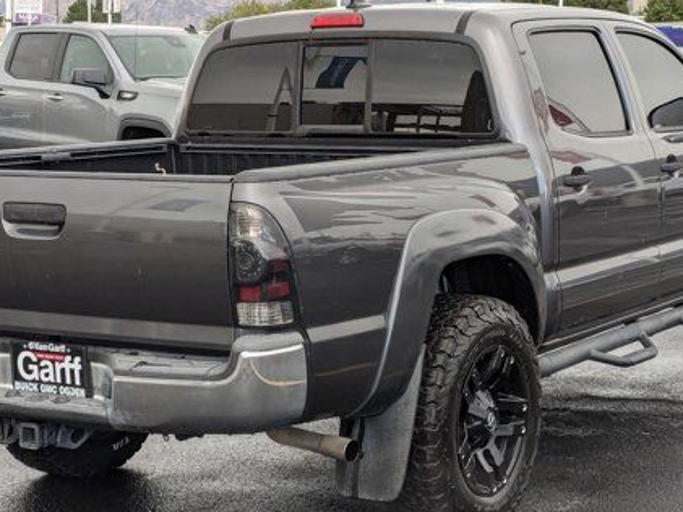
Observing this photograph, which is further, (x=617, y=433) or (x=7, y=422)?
(x=617, y=433)

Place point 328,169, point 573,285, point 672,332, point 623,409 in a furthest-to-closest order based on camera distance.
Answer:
1. point 672,332
2. point 623,409
3. point 573,285
4. point 328,169

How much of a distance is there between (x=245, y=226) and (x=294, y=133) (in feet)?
6.51

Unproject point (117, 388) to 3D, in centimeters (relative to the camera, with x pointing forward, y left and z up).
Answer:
(446, 68, -40)

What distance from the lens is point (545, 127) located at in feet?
18.8

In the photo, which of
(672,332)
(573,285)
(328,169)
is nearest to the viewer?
(328,169)

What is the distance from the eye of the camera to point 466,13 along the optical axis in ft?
19.1

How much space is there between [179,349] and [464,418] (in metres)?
1.24

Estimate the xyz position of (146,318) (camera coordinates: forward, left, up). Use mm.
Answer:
(4468, 593, -190)

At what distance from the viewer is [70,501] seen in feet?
18.8

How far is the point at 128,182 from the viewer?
14.6 feet

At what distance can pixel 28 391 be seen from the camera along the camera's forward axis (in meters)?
4.75

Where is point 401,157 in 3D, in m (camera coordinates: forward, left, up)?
(4.90, -0.20, 0.33)

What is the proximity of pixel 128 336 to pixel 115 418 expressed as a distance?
0.26 metres

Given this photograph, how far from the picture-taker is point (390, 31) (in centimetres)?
595

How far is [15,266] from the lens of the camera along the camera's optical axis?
4679 millimetres

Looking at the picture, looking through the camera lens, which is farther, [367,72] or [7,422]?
[367,72]

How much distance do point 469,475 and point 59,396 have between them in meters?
1.49

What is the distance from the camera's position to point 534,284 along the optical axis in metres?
5.46

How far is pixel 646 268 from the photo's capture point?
6.34 m

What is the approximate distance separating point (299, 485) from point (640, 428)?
1825mm

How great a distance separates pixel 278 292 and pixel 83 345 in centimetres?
72
